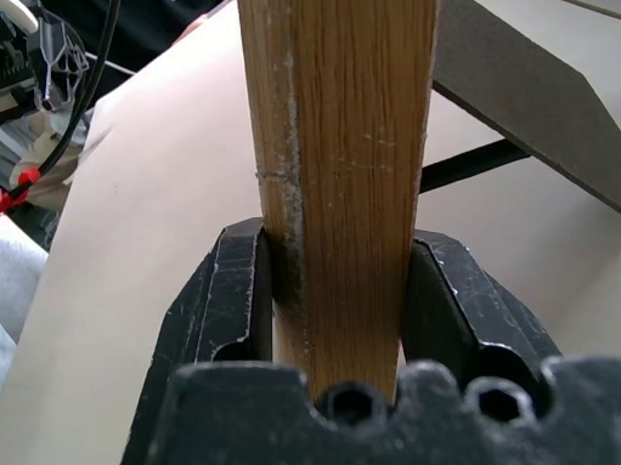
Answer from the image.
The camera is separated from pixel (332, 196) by 8 cm.
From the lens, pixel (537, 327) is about 7 cm away.
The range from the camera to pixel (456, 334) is 7 cm.
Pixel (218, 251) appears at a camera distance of 9 cm.
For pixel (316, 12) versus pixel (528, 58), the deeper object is pixel (528, 58).
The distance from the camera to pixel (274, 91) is 7 cm.
